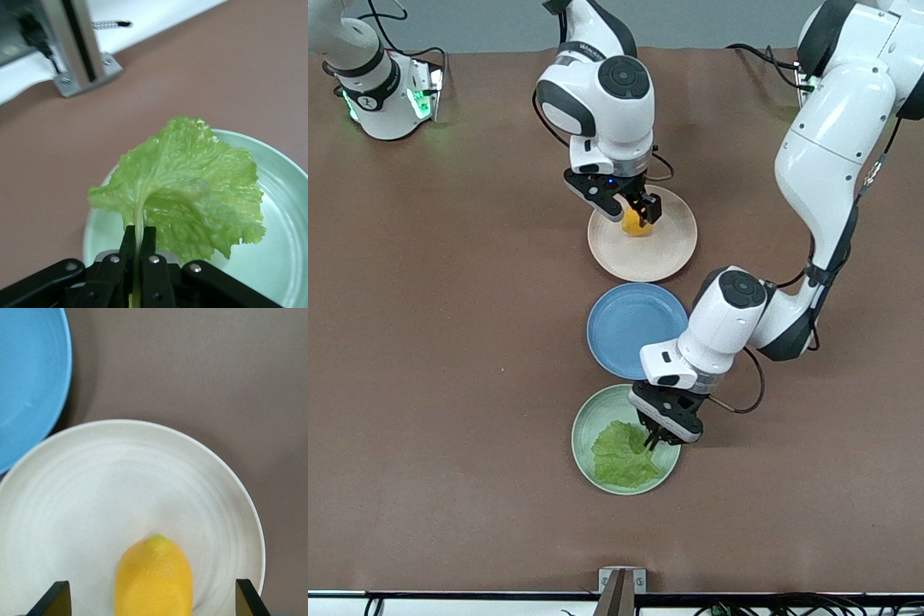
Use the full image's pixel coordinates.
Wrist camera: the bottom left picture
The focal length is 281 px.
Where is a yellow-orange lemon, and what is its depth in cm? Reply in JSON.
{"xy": [153, 594], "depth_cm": 19.2}
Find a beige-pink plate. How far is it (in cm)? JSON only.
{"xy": [83, 504], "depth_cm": 23.2}
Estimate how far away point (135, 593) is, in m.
0.192
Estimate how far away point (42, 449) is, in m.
0.202
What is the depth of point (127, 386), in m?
0.235
